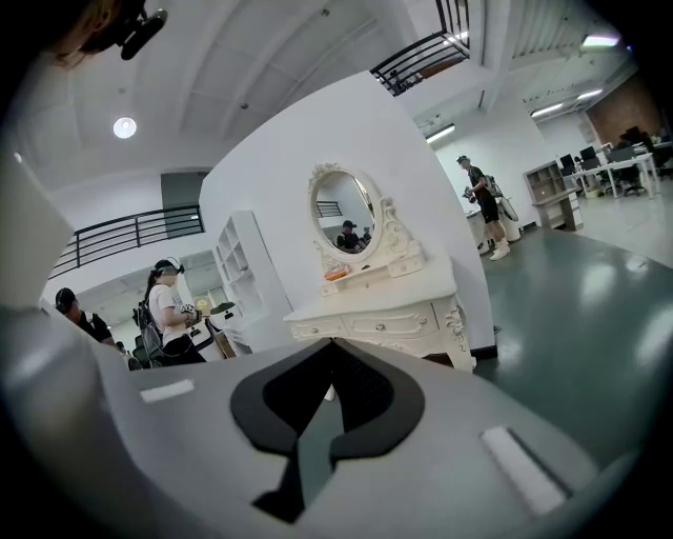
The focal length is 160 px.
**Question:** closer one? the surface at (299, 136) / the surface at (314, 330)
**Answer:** surface at (314, 330)

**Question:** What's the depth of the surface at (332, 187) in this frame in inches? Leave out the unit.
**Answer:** 40.3

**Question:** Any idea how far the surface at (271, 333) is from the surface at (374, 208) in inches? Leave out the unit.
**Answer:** 57.7

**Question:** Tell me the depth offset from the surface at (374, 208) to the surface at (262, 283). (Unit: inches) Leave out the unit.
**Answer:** 27.1

